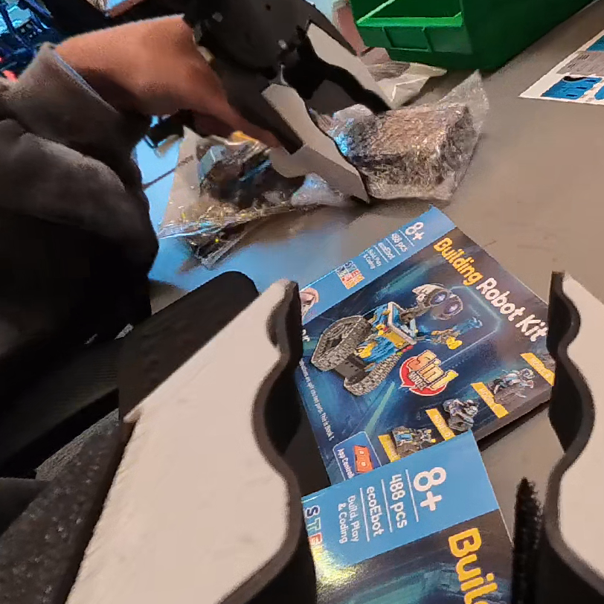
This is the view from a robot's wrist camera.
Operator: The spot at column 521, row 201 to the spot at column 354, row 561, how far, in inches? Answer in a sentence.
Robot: The spot at column 521, row 201 and the spot at column 354, row 561 sit about 9.6 inches from each other.
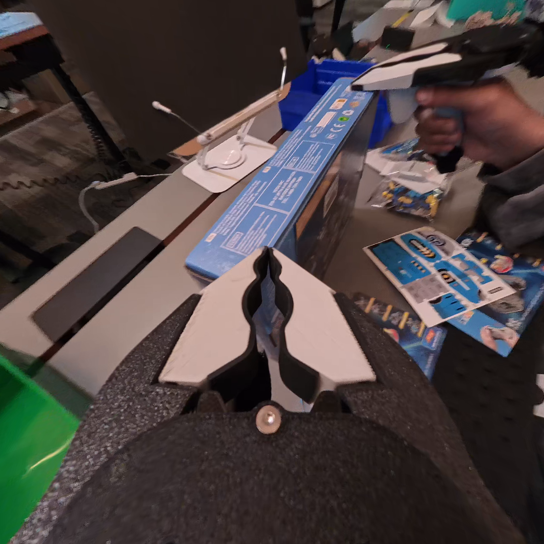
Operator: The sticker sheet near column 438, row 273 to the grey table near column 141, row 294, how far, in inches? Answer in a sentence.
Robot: The sticker sheet near column 438, row 273 and the grey table near column 141, row 294 sit about 20.2 inches from each other.
